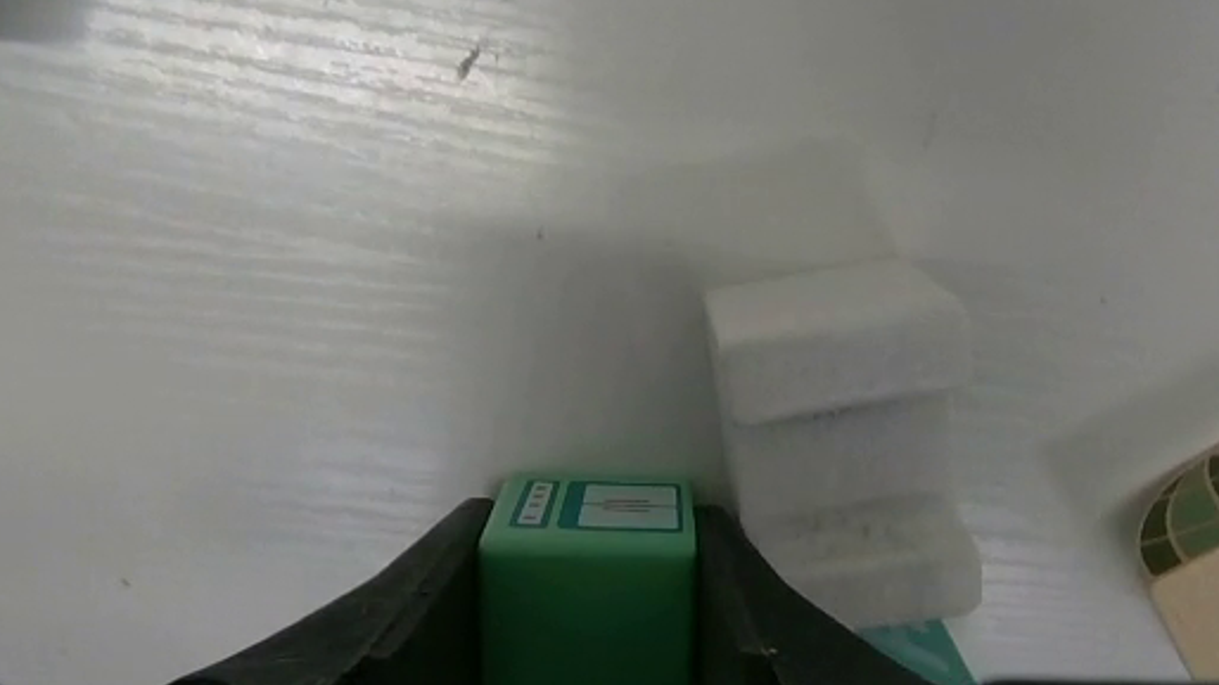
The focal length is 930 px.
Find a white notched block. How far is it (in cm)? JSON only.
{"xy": [857, 333], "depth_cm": 11.5}
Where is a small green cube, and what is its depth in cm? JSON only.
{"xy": [589, 558], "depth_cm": 12.7}
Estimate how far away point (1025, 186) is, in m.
0.134
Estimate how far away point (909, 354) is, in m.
0.115
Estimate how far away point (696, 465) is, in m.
0.149
